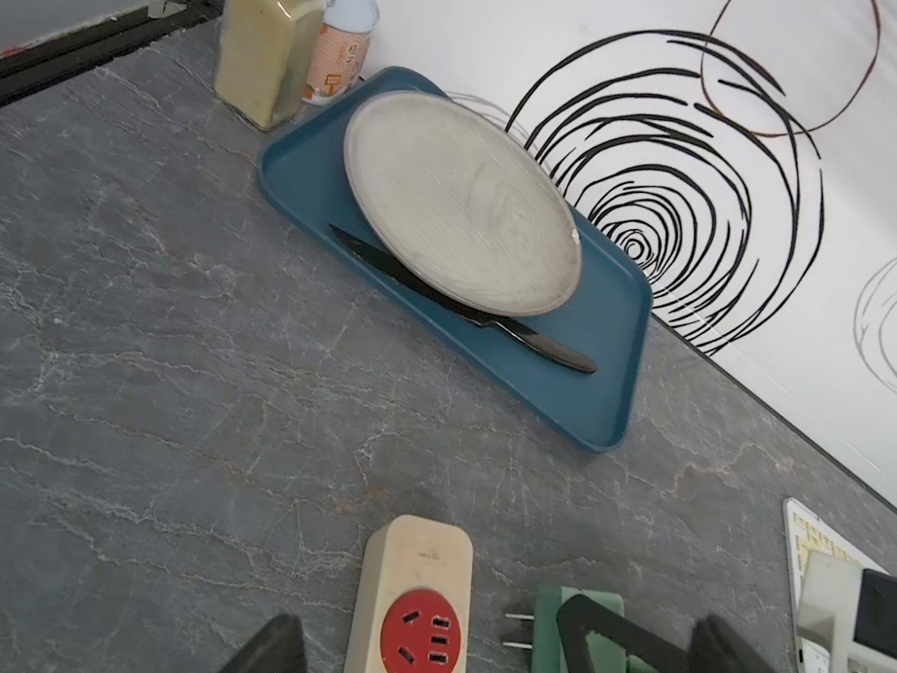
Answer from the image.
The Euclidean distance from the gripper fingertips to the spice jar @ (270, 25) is 13 inches.
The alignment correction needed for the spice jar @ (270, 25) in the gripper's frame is 5 inches to the left and 4 inches up.
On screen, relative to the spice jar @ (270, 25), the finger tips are lower.
